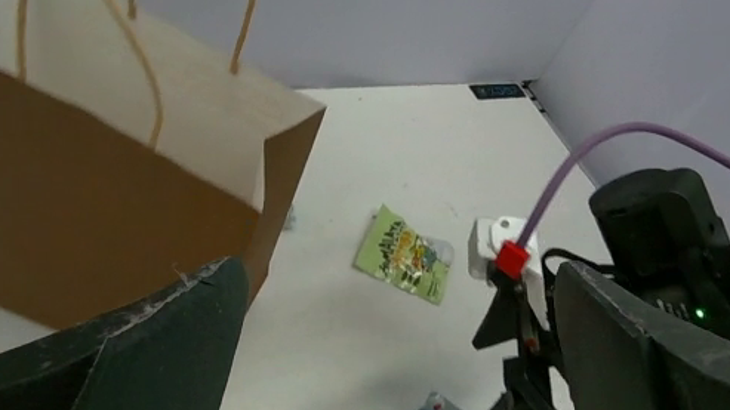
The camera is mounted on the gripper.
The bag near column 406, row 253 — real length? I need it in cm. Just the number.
11.0
